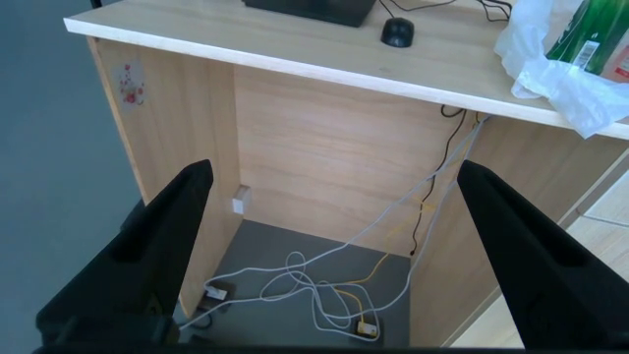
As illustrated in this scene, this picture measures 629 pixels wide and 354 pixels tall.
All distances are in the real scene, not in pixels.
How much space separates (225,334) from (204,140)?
2.073 ft

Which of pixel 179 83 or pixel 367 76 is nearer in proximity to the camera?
pixel 367 76

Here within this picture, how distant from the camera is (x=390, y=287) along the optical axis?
1.176 m

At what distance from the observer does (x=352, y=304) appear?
3.694 ft

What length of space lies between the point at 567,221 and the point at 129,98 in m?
0.739

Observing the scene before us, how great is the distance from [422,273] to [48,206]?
4.898 feet

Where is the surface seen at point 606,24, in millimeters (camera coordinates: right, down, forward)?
(350, -192, 385)

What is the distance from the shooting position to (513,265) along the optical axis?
0.097m

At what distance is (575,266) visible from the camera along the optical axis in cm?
8.2

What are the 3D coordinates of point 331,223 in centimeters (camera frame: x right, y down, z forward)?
(6.4, 15.7, 124.7)

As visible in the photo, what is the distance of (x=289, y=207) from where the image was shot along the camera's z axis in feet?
4.045

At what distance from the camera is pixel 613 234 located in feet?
1.579

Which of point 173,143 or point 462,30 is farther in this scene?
point 173,143

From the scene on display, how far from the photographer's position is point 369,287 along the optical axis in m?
1.171

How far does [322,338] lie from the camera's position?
1048mm

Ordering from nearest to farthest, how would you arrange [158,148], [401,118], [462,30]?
1. [462,30]
2. [158,148]
3. [401,118]

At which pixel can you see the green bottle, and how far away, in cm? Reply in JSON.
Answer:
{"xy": [590, 29], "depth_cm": 39.5}

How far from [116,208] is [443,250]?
129.1cm
